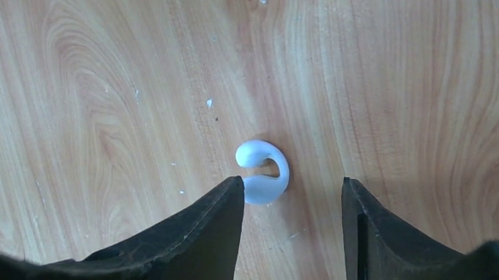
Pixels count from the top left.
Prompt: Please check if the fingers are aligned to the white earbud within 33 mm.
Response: Yep

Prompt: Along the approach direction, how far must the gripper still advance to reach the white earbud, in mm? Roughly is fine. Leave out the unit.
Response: 8

